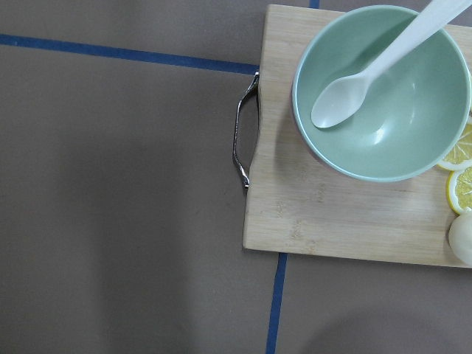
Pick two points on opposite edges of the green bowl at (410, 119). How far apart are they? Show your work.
Physical span ≈ 13.7 cm
Edges: (307, 45), (455, 142)
Span in the image = √((455 - 307)² + (142 - 45)²) = 177 px
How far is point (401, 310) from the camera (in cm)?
36.1
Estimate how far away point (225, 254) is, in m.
0.356
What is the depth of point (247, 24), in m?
0.343
